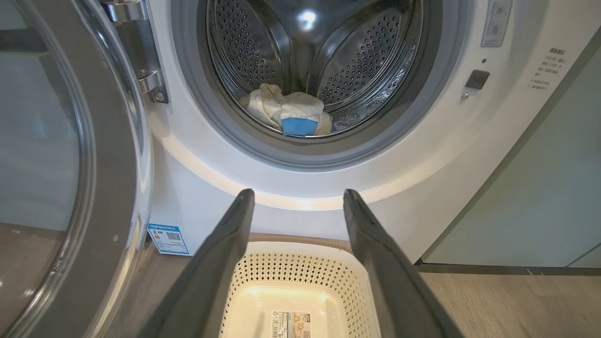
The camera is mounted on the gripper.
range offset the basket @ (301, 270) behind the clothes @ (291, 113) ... 9.6 centimetres.
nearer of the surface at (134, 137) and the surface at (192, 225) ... The surface at (134, 137).
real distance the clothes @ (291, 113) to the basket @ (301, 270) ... 34.4 centimetres.
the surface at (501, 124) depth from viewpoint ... 30.0 centimetres.
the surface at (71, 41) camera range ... 12.6 centimetres.
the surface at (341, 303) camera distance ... 50.3 centimetres.
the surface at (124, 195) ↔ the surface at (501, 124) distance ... 43.7 centimetres.
